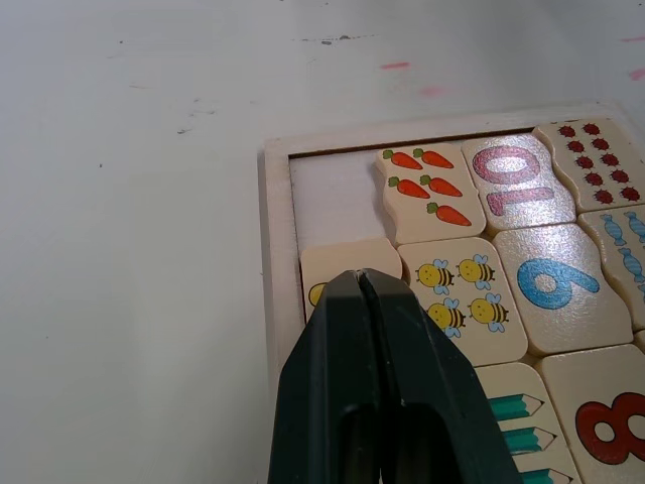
Which is nearest the camera out of the spot at (x=540, y=151) and the spot at (x=510, y=328)? Answer in a sentence.

Pretty sure it's the spot at (x=510, y=328).

How far away does the spot at (x=133, y=427) sit from the point where this was shot? I need it in meters. Tell me briefly.

Looks like 0.096 metres.

Where along the depth axis is the spot at (x=128, y=399), counting from the camera? I need it in meters. Tell me briefly.

Roughly 0.099 metres from the viewpoint.

From the camera, how far is the spot at (x=121, y=23)? I need it in meters. Tell me briefly.

Estimated at 0.176 metres.

In terms of distance from the camera, does the spot at (x=253, y=454) exceed the spot at (x=189, y=174)? Reply YES or NO.

NO

Please compute the straight-line distance between the spot at (x=133, y=427) and the spot at (x=121, y=23). I need it in meters. Tell me briefly.

Roughly 0.170 metres.

